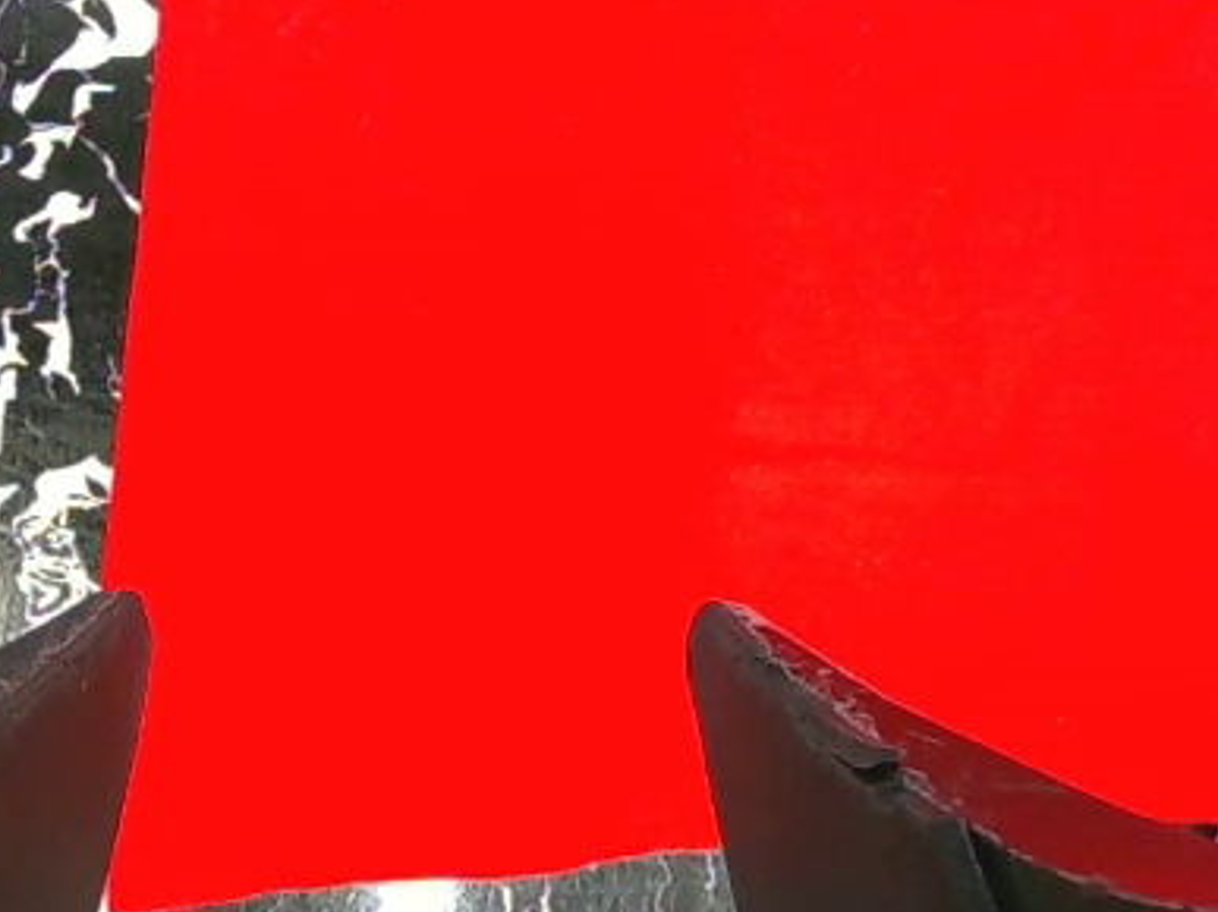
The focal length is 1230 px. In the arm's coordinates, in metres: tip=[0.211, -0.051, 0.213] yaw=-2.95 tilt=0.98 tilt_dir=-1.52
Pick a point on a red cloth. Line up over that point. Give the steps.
Red cloth: at (800, 165)
Spot straight below the gripper: (275, 611)
Gap right in the picture ≈ 0.163 m
Gap up in the picture ≈ 0.144 m
Picture right, in the arm's axes = (cos(yaw), sin(yaw)) = (cos(-2.95), sin(-2.95)) = (-0.982, -0.190)
Picture up, in the arm's axes = (-sin(yaw), cos(yaw)) = (0.190, -0.982)
Move = gap right × picture right + gap up × picture up = 0.163 × (-0.982, -0.190) + 0.144 × (0.190, -0.982) = (-0.133, -0.172) m
New position = tip + move = (0.211, -0.051) + (-0.133, -0.172) = (0.078, -0.223) m
Length of the move = √((-0.133)² + (-0.172)²) = 0.217 m
Lined up before the move (within 0.02 m)? 0.217 ≥ 0.02, so no
